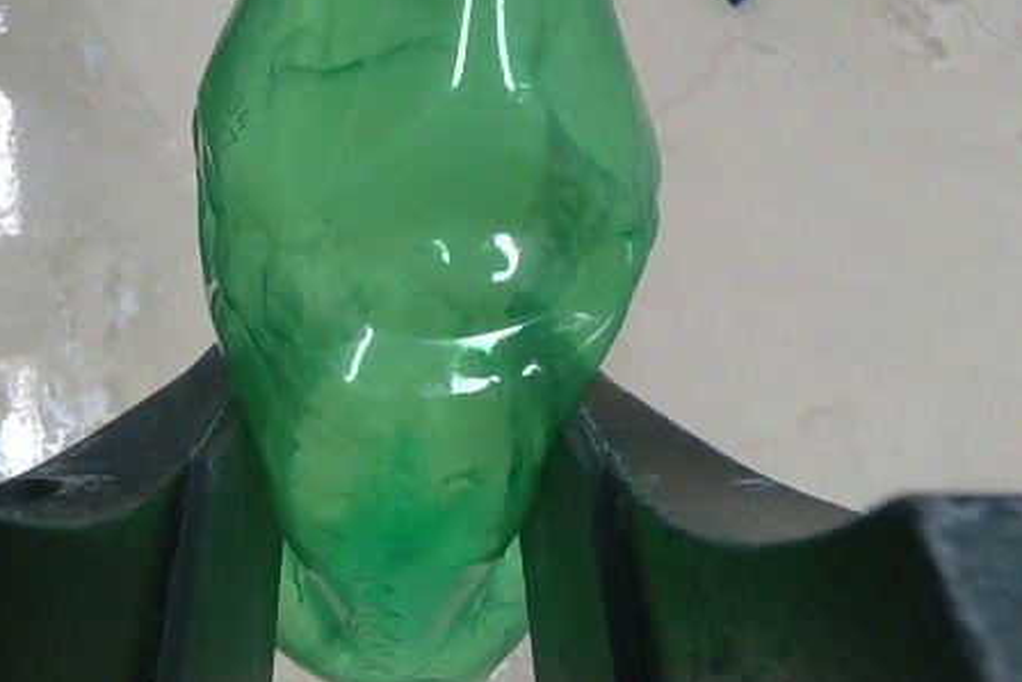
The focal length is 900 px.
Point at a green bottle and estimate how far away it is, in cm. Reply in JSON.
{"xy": [427, 153], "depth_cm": 8.5}
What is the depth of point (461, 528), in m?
0.104
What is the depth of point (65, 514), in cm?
6.7
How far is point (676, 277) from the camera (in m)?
0.510
